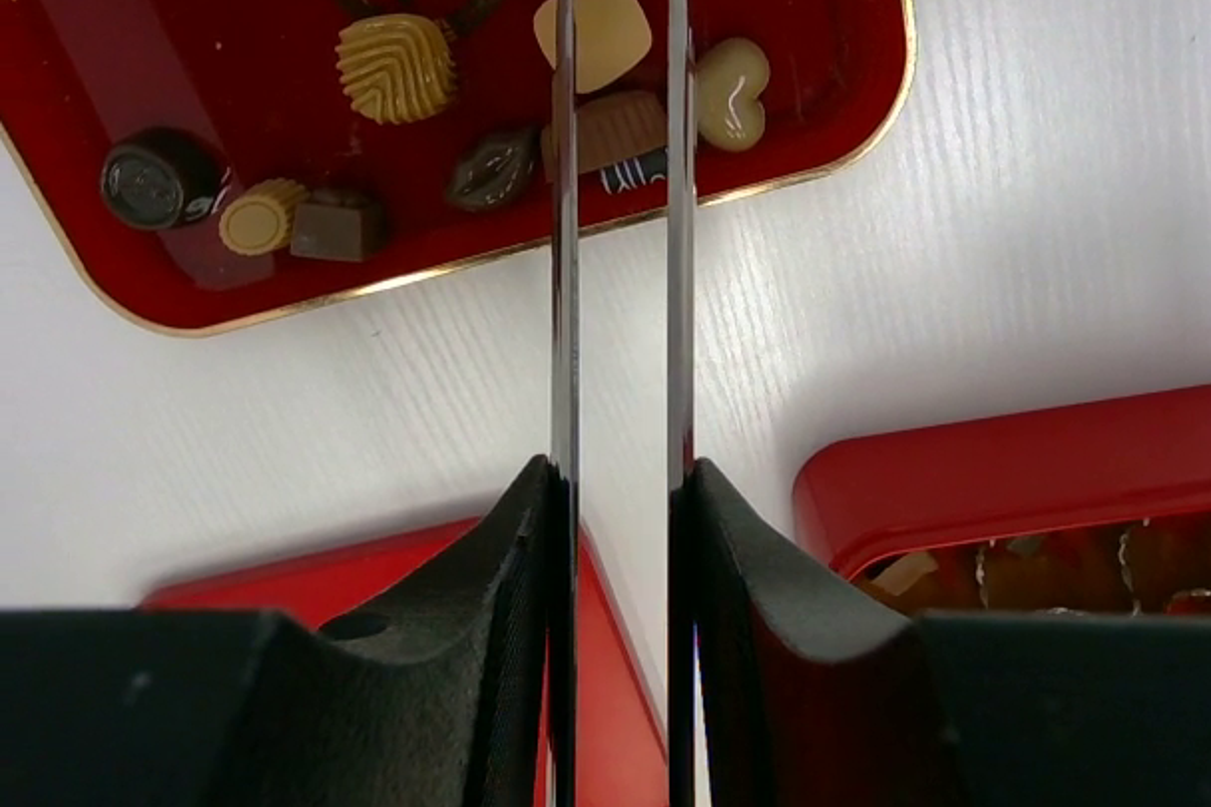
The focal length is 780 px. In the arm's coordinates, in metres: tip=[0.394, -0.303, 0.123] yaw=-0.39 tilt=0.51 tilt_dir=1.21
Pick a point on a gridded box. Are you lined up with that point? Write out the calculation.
Gridded box: at (1036, 477)
Going straight down, the gripper lands at: (628, 318)
Gap right in the image: about 0.119 m
Gap up in the image: about -0.034 m
Image right, in the arm's axes = (cos(yaw), sin(yaw)) = (cos(-0.39), sin(-0.39)) = (0.925, -0.380)
Image up, in the arm's axes = (-sin(yaw), cos(yaw)) = (0.380, 0.925)
Move = gap right * image right + gap up * image up = 0.119 * (0.925, -0.380) + (-0.034) * (0.380, 0.925) = (0.097, -0.077) m
Goal = tip + move = (0.394, -0.303) + (0.097, -0.077) = (0.491, -0.380) m
Distance to move = sqrt(0.097^2 + (-0.077)^2) = 0.124 m
Lined up (within 0.02 m)? 0.124 >= 0.02, so no
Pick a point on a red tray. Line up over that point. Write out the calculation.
Red tray: at (80, 18)
Going straight down, the gripper lands at: (628, 318)
Gap right in the image: about -0.151 m
Gap up in the image: about 0.085 m
Image right, in the arm's axes = (cos(yaw), sin(yaw)) = (cos(-0.39), sin(-0.39)) = (0.925, -0.380)
Image up, in the arm's axes = (-sin(yaw), cos(yaw)) = (0.380, 0.925)
Move = gap right * image right + gap up * image up = -0.151 * (0.925, -0.380) + 0.085 * (0.380, 0.925) = (-0.107, 0.136) m
Goal = tip + move = (0.394, -0.303) + (-0.107, 0.136) = (0.287, -0.167) m
Distance to move = sqrt((-0.107)^2 + 0.136^2) = 0.173 m
Lined up before moving (within 0.02 m)? 0.173 >= 0.02, so no
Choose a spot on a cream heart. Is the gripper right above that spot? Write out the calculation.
Cream heart: at (731, 92)
Going straight down, the gripper lands at: (628, 318)
Gap right in the image: about 0.027 m
Gap up in the image: about 0.067 m
Image right, in the arm's axes = (cos(yaw), sin(yaw)) = (cos(-0.39), sin(-0.39)) = (0.925, -0.380)
Image up, in the arm's axes = (-sin(yaw), cos(yaw)) = (0.380, 0.925)
Move = gap right * image right + gap up * image up = 0.027 * (0.925, -0.380) + 0.067 * (0.380, 0.925) = (0.050, 0.052) m
Goal = tip + move = (0.394, -0.303) + (0.050, 0.052) = (0.444, -0.251) m
Distance to move = sqrt(0.050^2 + 0.052^2) = 0.072 m
Lined up (within 0.02 m)? 0.072 >= 0.02, so no
